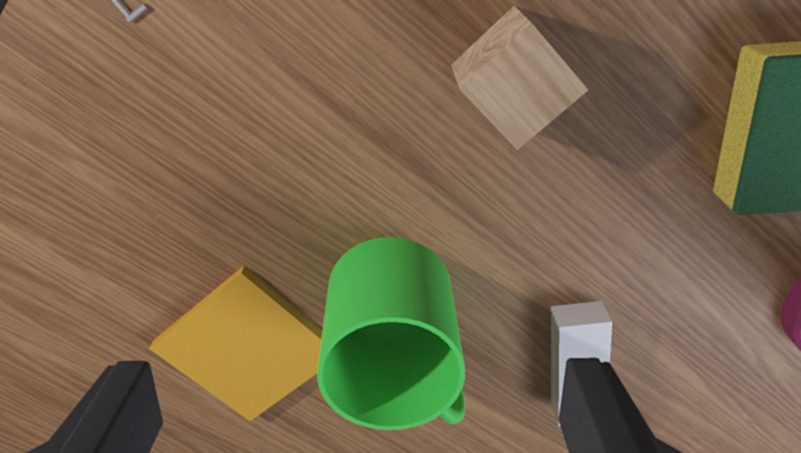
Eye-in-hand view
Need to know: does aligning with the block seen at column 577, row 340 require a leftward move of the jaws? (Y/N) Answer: N
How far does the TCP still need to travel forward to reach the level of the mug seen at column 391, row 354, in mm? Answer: 260
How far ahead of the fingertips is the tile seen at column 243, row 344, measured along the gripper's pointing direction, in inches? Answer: 10.6
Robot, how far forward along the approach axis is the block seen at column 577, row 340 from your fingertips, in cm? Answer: 26.0
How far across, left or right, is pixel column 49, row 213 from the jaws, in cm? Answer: 22.3 to the left
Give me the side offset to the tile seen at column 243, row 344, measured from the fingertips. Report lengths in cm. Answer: 10.6 to the left
